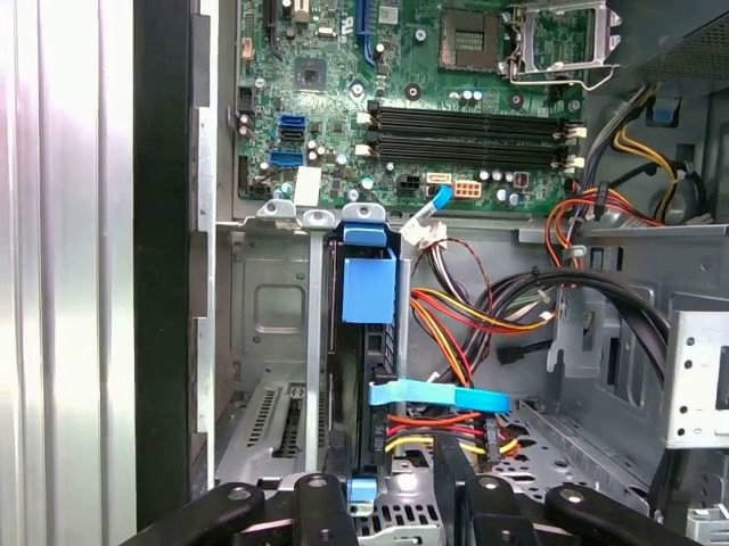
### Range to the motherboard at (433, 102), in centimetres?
31.4

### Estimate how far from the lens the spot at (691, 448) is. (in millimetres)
213

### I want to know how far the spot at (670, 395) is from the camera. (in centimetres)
19.2

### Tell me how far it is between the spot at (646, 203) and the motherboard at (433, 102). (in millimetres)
184

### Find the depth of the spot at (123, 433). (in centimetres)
33.6

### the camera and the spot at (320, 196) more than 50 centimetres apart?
no

